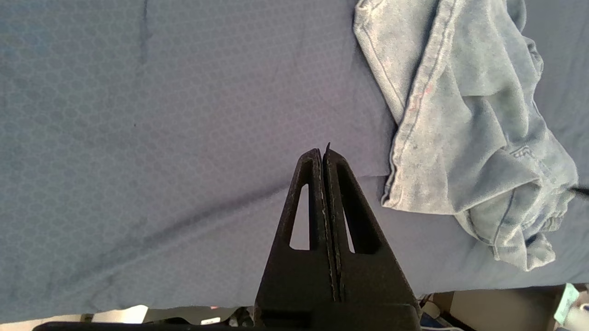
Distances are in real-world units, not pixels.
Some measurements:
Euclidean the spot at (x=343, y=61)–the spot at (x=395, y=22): 78 millimetres.
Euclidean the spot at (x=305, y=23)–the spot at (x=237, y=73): 79 millimetres.
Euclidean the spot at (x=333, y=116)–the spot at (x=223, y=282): 199 millimetres.
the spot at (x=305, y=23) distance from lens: 267 millimetres.
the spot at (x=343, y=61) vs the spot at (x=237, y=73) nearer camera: The spot at (x=237, y=73).
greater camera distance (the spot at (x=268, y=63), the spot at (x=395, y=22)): The spot at (x=395, y=22).
